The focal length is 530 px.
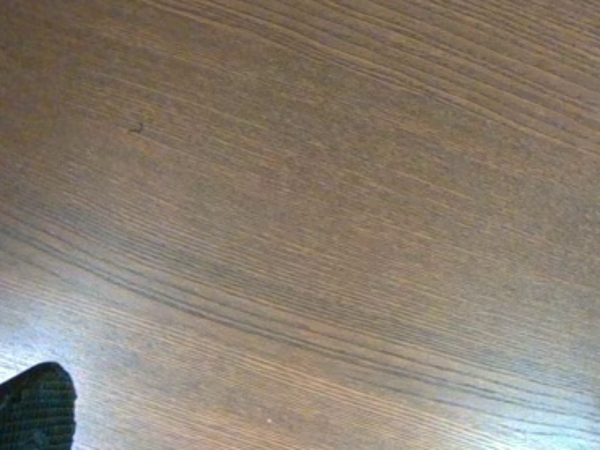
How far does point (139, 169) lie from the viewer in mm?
317

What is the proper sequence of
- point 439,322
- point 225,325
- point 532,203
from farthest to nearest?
point 225,325
point 439,322
point 532,203

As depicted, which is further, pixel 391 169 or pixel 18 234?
pixel 18 234

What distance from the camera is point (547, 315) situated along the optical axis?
0.295 metres

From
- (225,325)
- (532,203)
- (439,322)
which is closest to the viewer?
(532,203)

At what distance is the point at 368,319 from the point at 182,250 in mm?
116

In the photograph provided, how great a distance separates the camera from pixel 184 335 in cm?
33.1

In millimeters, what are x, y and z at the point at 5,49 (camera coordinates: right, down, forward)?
(-164, -99, 316)

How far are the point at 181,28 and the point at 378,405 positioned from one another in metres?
0.247

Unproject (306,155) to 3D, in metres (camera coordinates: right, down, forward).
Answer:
(0.004, -0.040, 0.301)

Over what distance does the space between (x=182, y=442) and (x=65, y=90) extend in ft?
0.728

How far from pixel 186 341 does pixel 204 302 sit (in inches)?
1.08

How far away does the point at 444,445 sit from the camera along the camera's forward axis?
0.319 meters

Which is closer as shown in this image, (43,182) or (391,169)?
(391,169)

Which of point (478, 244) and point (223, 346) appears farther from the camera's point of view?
point (223, 346)

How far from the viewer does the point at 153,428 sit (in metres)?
0.345

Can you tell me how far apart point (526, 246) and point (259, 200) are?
156mm

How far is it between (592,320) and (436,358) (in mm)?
95

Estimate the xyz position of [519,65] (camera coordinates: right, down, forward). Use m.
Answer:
(0.120, -0.088, 0.274)

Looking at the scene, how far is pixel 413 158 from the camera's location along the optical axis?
29.2cm

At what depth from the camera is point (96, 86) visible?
312 millimetres

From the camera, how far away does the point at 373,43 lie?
284 millimetres

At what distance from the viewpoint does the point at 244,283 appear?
0.319m
